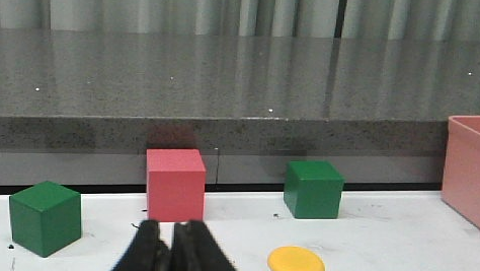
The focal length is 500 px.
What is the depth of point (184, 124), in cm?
56.7
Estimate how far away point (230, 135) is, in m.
0.577
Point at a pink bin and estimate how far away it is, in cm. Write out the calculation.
Pixel: (473, 160)
Edge pixels: (471, 116), (471, 220)
Apparent size = 220 - 116 = 104 px
True size ≈ 12.0 cm
Distance = focal length × true size / apparent size = 500 × 12.0 / 104 = 57.7 cm
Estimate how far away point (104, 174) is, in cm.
59.0
